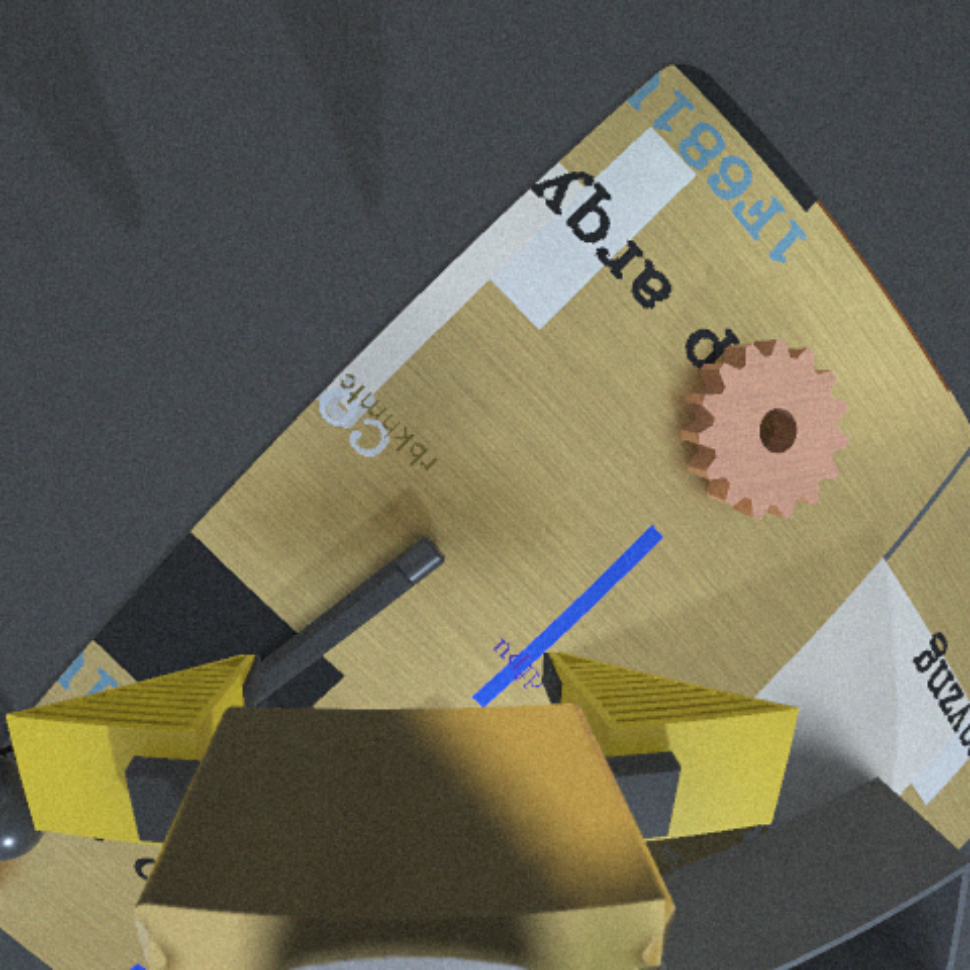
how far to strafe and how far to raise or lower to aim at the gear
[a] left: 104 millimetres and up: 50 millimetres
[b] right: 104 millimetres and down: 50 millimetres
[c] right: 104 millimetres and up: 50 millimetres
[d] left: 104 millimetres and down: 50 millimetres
c
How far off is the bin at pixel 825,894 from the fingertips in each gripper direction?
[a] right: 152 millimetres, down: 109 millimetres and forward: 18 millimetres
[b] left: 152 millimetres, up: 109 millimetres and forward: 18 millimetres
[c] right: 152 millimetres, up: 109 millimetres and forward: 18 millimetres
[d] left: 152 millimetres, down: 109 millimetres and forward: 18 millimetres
a
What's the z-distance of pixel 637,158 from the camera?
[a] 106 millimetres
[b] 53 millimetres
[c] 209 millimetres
c
